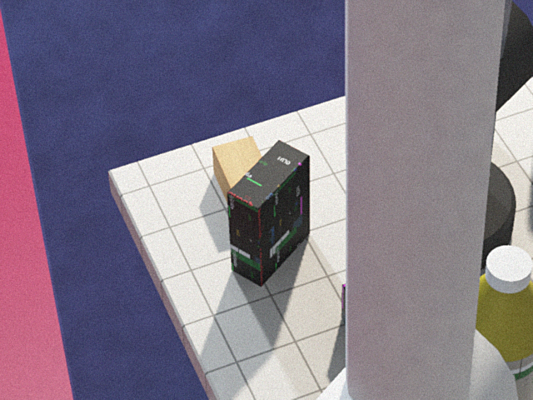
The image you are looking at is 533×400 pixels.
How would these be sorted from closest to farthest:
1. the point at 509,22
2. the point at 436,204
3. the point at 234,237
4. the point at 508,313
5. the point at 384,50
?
the point at 384,50 < the point at 436,204 < the point at 508,313 < the point at 509,22 < the point at 234,237

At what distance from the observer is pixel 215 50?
181.5 centimetres

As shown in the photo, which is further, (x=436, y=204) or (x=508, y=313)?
(x=508, y=313)

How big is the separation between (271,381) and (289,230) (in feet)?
0.407

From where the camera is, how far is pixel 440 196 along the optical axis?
91.6cm

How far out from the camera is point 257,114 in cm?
191.4

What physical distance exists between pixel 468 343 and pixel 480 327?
121 millimetres

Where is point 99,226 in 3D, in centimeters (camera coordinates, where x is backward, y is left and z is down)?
(-194.3, 18.7, 2.9)

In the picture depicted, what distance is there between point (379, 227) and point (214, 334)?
0.399 m

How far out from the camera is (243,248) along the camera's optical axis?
4.351 feet

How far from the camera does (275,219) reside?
4.302ft

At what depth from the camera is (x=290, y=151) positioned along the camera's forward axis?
1314 millimetres

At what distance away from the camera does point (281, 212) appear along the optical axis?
1.315 meters

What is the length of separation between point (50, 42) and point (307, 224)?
459 mm

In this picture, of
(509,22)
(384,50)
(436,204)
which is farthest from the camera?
(509,22)

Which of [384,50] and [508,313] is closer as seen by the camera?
[384,50]

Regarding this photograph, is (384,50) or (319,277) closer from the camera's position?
(384,50)

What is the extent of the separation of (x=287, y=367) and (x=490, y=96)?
45.9cm

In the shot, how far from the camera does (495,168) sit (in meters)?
1.377

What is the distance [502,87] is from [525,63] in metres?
0.028

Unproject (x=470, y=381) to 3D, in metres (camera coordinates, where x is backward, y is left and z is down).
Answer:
(-1.106, -0.131, 0.116)

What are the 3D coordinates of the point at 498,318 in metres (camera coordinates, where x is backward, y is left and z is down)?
(-1.156, -0.155, 0.079)

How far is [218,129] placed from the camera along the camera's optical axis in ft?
6.253
